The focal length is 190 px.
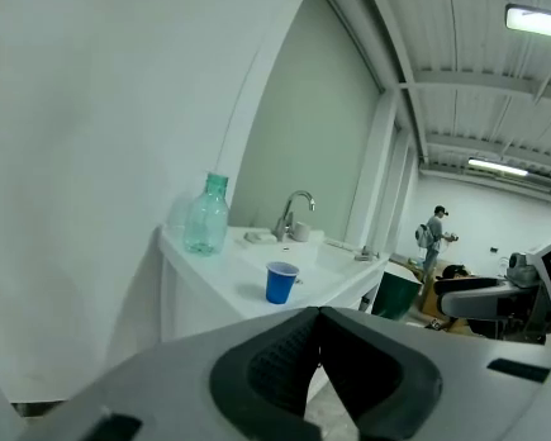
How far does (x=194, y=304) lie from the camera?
1.492 feet

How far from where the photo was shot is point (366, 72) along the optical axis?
1525mm

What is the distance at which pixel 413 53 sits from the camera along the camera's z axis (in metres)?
1.34

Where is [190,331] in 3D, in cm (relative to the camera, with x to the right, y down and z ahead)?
(-24.7, 30.7, 49.3)

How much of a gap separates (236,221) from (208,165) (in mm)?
373

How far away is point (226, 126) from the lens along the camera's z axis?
0.67 metres

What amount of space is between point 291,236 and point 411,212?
426.1 centimetres

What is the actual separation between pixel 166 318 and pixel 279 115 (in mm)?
1075

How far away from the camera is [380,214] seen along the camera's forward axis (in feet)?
9.00

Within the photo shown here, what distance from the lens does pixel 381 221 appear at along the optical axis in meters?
2.73

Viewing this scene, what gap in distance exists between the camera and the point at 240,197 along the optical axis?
3.165 feet

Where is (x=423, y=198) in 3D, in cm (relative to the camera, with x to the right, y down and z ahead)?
(353.0, -52.9, 369.6)

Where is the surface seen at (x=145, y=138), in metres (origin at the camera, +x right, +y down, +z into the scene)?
(-0.398, -0.235, 0.511)

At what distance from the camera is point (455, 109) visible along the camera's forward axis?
5.879ft

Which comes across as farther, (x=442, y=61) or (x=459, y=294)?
(x=442, y=61)

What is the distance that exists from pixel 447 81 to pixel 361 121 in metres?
1.23

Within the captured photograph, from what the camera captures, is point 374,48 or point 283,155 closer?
point 283,155

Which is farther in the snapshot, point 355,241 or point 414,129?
point 414,129

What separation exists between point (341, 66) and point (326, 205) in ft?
3.92

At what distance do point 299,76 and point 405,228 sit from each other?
4.36 meters

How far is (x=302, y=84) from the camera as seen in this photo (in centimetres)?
102.4

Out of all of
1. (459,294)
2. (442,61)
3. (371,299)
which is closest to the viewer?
(459,294)

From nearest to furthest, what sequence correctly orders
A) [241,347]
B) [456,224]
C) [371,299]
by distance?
[241,347] → [371,299] → [456,224]
